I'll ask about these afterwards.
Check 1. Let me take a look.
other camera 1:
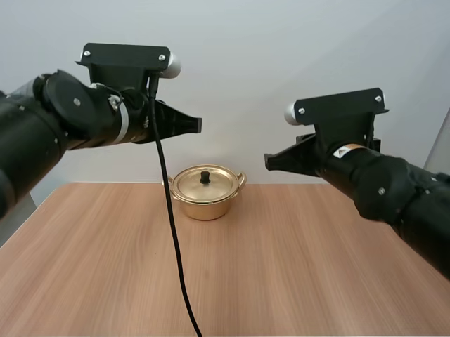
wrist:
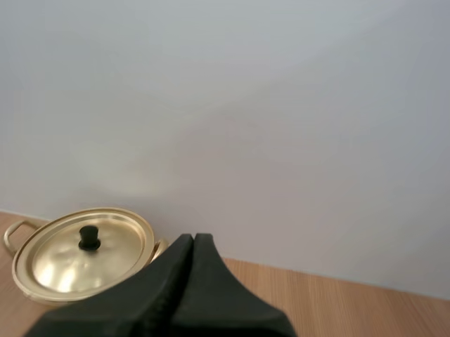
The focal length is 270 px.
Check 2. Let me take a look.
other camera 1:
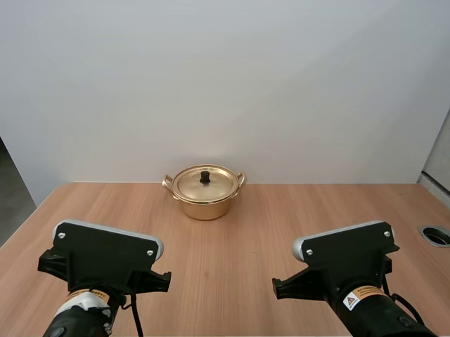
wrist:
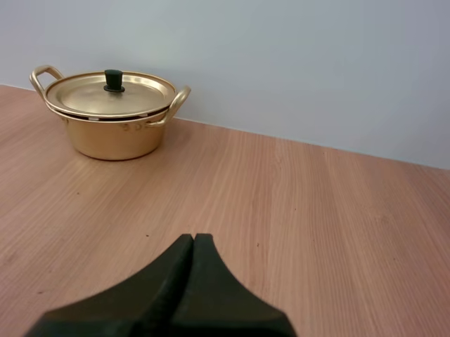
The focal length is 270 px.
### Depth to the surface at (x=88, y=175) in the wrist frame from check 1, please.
44.7 cm.

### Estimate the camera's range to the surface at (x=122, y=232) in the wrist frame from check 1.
40.2 cm.

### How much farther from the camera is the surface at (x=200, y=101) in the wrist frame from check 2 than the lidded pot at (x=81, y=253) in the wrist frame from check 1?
12.3 cm.

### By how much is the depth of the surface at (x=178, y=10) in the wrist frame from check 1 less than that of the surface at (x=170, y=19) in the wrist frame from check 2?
9.6 cm.

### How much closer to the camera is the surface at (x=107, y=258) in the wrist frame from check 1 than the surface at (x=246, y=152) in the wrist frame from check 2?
7.6 cm.

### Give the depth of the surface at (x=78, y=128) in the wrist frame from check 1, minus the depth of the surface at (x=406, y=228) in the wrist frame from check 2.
7.9 cm.

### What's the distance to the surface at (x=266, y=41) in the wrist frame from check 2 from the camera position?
40.2 cm.

